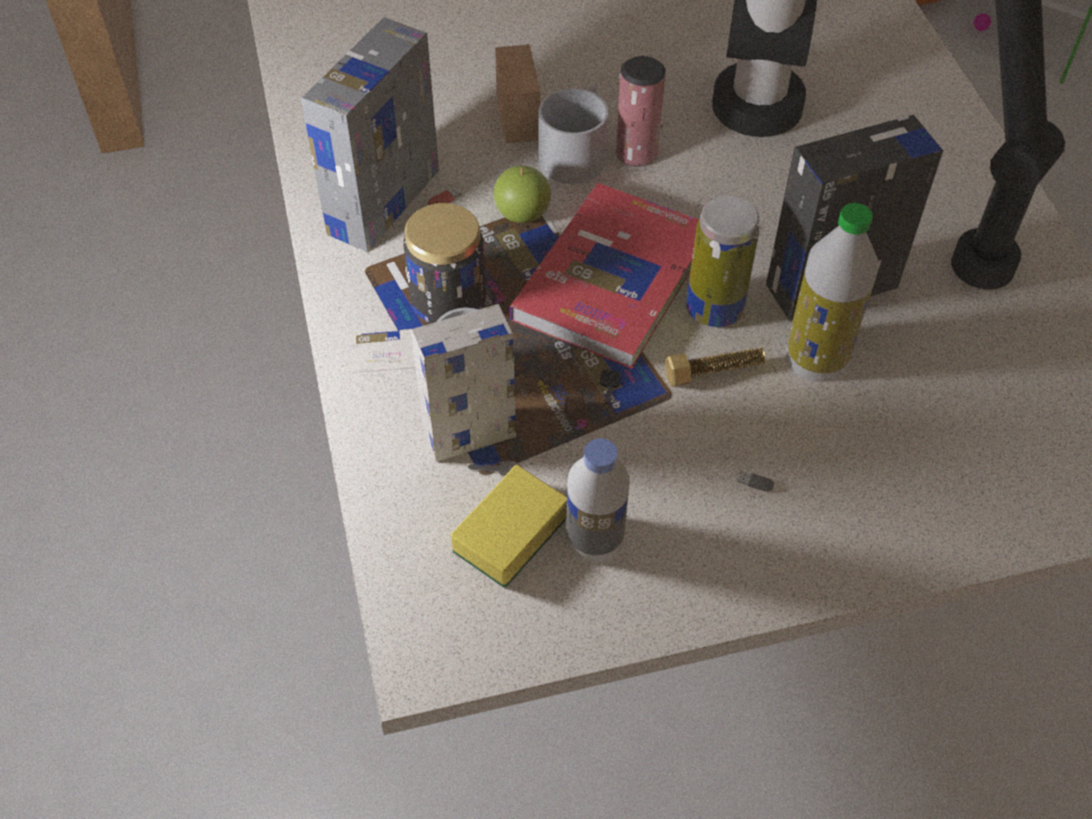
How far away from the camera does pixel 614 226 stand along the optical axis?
1510 millimetres

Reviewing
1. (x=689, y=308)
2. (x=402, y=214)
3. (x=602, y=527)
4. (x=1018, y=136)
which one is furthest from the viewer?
(x=402, y=214)

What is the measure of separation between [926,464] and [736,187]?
0.44m

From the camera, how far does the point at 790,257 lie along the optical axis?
1.41 metres

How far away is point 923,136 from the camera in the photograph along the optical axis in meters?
1.33

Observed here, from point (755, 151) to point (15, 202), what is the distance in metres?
1.70

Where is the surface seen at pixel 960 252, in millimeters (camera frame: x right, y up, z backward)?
(474, 179, -1477)

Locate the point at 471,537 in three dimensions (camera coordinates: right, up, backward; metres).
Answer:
(-0.072, -0.124, -1.250)

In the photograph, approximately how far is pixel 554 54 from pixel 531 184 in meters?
0.32

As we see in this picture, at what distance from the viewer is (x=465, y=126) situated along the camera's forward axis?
5.411ft

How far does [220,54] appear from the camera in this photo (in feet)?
9.61

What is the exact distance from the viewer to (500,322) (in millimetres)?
1231

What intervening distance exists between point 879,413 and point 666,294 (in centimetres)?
26.7

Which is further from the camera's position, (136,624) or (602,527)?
(136,624)

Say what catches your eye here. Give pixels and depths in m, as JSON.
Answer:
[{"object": "USB stick", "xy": [445, 197], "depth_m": 1.563}, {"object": "box", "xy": [859, 175], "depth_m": 1.297}]

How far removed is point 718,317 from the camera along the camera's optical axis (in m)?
1.43

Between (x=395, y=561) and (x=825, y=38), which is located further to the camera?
(x=825, y=38)

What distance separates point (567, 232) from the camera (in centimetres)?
150.4
